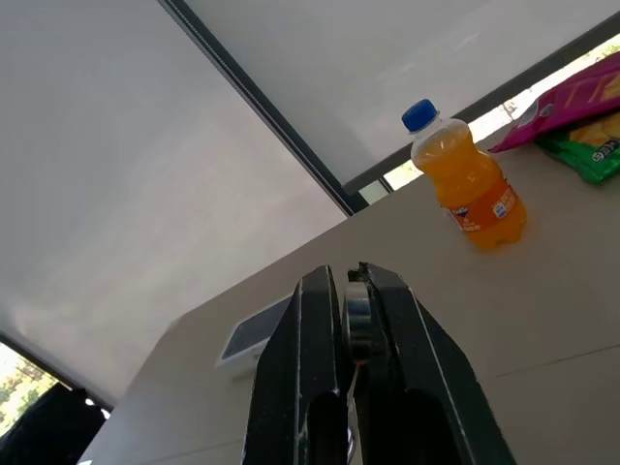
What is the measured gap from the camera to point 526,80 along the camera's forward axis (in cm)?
65.1

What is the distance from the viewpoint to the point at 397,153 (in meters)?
0.809

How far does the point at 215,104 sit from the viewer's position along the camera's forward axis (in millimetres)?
868

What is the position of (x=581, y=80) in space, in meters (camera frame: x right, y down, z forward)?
(0.285, -0.154, 0.390)

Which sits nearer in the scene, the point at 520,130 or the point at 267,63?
the point at 520,130

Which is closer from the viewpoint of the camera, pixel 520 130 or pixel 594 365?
pixel 594 365

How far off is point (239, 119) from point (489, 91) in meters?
0.520

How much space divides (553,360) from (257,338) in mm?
347

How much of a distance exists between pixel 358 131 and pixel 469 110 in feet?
0.704

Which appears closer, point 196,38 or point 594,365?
point 594,365

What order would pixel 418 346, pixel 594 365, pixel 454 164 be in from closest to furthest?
pixel 418 346, pixel 594 365, pixel 454 164

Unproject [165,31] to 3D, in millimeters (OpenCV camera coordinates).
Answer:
(-293, -417, 794)

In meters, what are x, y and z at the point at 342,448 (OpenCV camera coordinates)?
(0.006, 0.035, 0.061)

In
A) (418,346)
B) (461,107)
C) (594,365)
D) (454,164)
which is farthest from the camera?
(461,107)

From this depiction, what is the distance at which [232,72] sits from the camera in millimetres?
792

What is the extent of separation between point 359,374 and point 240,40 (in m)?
0.812

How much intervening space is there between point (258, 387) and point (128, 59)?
0.953 metres

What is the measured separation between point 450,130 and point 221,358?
1.393 feet

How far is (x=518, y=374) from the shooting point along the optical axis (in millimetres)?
270

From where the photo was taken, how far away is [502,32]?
0.620 metres

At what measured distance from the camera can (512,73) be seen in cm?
65.2

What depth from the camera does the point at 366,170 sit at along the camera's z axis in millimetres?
854

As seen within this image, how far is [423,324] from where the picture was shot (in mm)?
72
